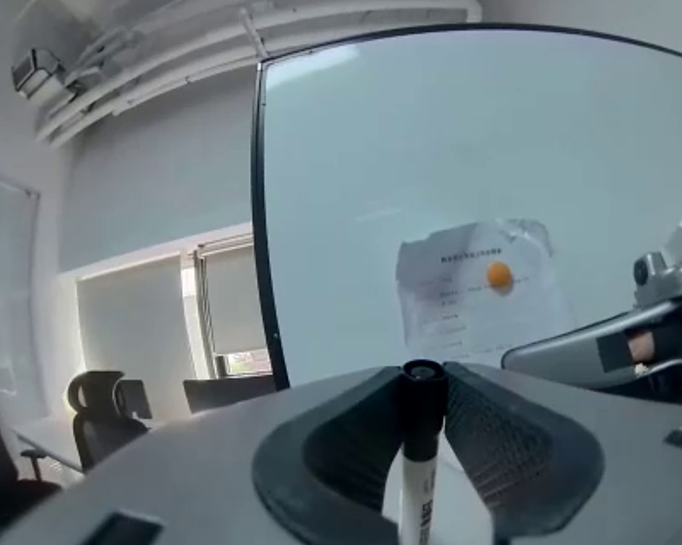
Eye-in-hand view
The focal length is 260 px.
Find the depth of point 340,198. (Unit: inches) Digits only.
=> 12.7
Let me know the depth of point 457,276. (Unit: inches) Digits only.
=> 10.9
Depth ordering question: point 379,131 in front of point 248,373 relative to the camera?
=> yep
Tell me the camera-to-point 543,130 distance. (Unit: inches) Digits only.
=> 9.9
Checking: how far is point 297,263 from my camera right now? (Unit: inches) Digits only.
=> 13.1
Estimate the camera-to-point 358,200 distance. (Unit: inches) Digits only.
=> 12.5
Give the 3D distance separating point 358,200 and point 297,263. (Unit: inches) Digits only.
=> 4.3
